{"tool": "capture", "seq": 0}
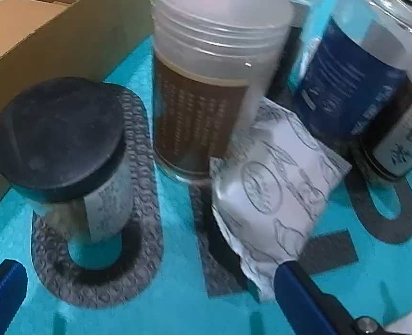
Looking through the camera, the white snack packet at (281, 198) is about 0.154m away.
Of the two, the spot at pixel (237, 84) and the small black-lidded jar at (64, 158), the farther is the spot at pixel (237, 84).
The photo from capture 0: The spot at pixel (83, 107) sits 0.117m from the camera.
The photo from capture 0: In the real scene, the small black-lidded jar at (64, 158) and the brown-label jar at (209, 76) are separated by 0.068m, point to point.
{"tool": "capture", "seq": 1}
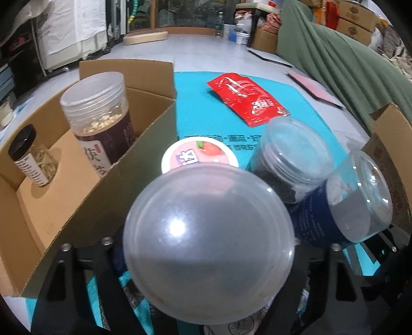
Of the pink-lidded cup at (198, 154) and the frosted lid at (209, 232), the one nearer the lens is the frosted lid.
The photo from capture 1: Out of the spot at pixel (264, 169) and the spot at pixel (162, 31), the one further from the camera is the spot at pixel (162, 31).
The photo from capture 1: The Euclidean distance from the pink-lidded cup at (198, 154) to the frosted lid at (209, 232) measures 0.059m.
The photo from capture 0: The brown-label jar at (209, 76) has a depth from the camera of 0.121m.
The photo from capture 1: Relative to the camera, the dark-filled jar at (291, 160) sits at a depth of 0.080m.
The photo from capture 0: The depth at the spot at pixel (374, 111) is 0.173m.
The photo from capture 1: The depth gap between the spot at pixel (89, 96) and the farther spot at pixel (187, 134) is 0.159m.
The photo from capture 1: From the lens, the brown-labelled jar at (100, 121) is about 0.096m away.
